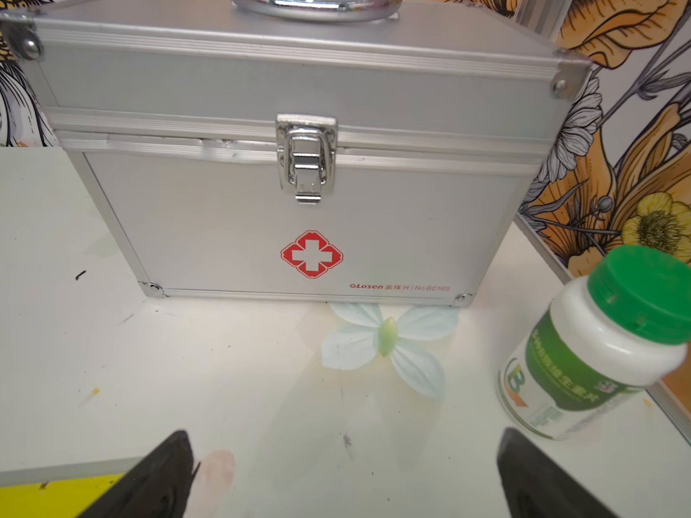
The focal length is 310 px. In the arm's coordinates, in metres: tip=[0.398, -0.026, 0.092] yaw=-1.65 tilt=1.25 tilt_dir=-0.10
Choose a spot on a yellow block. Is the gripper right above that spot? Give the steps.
Yellow block: at (32, 506)
Spot straight below the gripper: (338, 503)
Offset right in the picture ≈ -0.141 m
Offset up in the picture ≈ -0.006 m
Picture right, in the arm's axes = (cos(yaw), sin(yaw)) = (cos(-1.65), sin(-1.65)) = (-0.079, -0.997)
Picture up, in the arm's axes = (-sin(yaw), cos(yaw)) = (0.997, -0.079)
Move = offset right * picture right + offset up * picture up = -0.141 * (-0.079, -0.997) + (-0.006) * (0.997, -0.079) = (0.005, 0.141) m
Goal = tip + move = (0.398, -0.026) + (0.005, 0.141) = (0.403, 0.115) m
Distance to move = sqrt(0.005^2 + 0.141^2) = 0.141 m
Lined up (within 0.02 m)? 0.141 >= 0.02, so no
